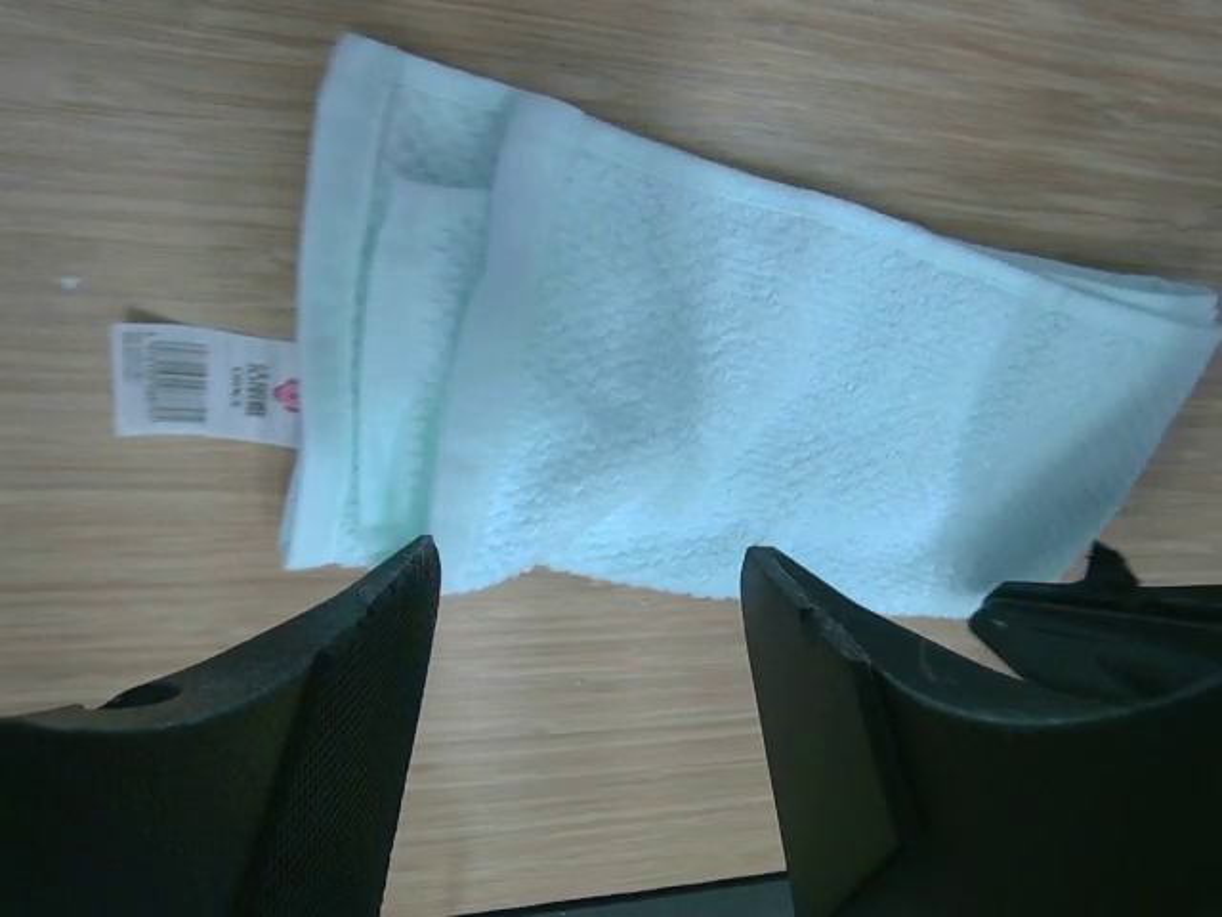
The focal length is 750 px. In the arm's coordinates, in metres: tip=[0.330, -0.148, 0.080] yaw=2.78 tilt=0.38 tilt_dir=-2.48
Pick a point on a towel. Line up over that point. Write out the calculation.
Towel: at (608, 354)
Going straight down, the gripper lands at: (557, 436)
Error right in the image: about 0.014 m
Error up in the image: about 0.019 m
Image right, in the arm's axes = (cos(yaw), sin(yaw)) = (cos(2.78), sin(2.78)) = (-0.935, 0.354)
Image up, in the arm's axes = (-sin(yaw), cos(yaw)) = (-0.354, -0.935)
Move = error right * image right + error up * image up = 0.014 * (-0.935, 0.354) + 0.019 * (-0.354, -0.935) = (-0.020, -0.013) m
Target = tip + move = (0.330, -0.148) + (-0.020, -0.013) = (0.310, -0.161) m
Distance to move = sqrt((-0.020)^2 + (-0.013)^2) = 0.024 m
Lined up before moving (within 0.02 m)? 0.024 >= 0.02, so no
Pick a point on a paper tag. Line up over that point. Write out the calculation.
Paper tag: at (184, 381)
Going straight down, the gripper lands at: (557, 436)
Error right in the image: about -0.088 m
Error up in the image: about 0.016 m
Image right, in the arm's axes = (cos(yaw), sin(yaw)) = (cos(2.78), sin(2.78)) = (-0.935, 0.354)
Image up, in the arm's axes = (-sin(yaw), cos(yaw)) = (-0.354, -0.935)
Move = error right * image right + error up * image up = -0.088 * (-0.935, 0.354) + 0.016 * (-0.354, -0.935) = (0.077, -0.046) m
Target = tip + move = (0.330, -0.148) + (0.077, -0.046) = (0.407, -0.194) m
Distance to move = sqrt(0.077^2 + (-0.046)^2) = 0.090 m
Lined up before moving (within 0.02 m)? 0.090 >= 0.02, so no
